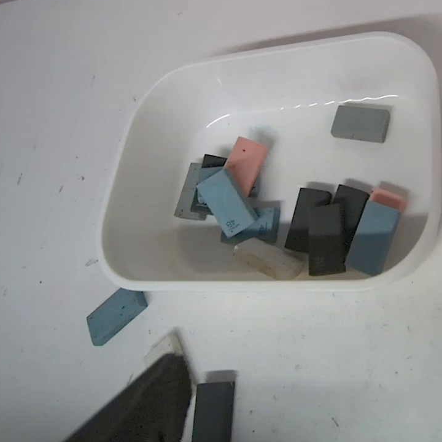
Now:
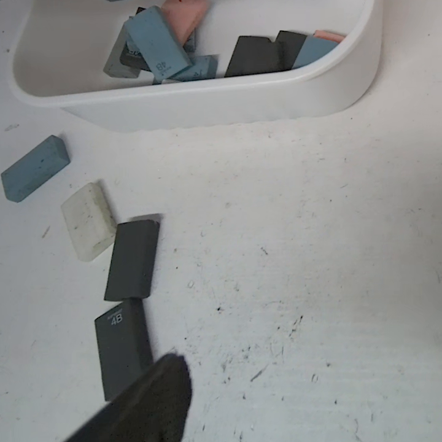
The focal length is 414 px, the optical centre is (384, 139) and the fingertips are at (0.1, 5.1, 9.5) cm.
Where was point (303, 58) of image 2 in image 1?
[365, 226]
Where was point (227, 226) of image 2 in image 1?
[298, 390]
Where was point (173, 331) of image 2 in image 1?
out of view
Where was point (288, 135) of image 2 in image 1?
[351, 295]
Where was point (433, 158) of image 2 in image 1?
out of view
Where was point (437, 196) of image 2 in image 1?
out of view
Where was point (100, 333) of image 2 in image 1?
out of view
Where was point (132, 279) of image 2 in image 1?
out of view
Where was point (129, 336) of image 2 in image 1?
out of view
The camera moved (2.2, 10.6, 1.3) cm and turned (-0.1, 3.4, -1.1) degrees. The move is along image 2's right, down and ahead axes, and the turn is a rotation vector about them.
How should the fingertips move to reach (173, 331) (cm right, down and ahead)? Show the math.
In image 1: out of view, so can't triangulate
Estimated depth ≈ 24.4 cm
Right of the camera ≈ -12.5 cm
Down from the camera ≈ 10.6 cm
Offset = (right, down, depth) - fingertips = (-12.5, 10.6, 24.4) - (0.1, 5.1, 9.5) = (-12.6, 5.5, 14.9) cm
Would the fingertips close on that exact spot? no
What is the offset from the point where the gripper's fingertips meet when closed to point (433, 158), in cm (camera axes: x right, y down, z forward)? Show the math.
In image 1: out of view, so can't triangulate
Estimated depth ≈ 25.2 cm
Right of the camera = (x - centre x) · depth / focal length = (433 - 384) · 25.2 / 414 = 3.0 cm
Down from the camera = (y - centre y) · depth / focal length = (158 - 139) · 25.2 / 414 = 1.2 cm
Offset = (right, down, depth) - fingertips = (3.0, 1.2, 25.2) - (0.1, 5.1, 9.5) = (2.9, -3.9, 15.7) cm
Would the fingertips close on that exact spot? no
